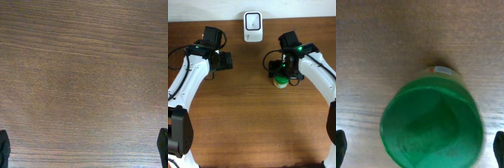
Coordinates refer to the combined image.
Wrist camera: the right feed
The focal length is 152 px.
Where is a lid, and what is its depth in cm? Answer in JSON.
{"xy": [430, 123], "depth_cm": 9.2}
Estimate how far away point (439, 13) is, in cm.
15.3
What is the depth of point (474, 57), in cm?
15.8
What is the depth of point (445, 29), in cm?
15.6
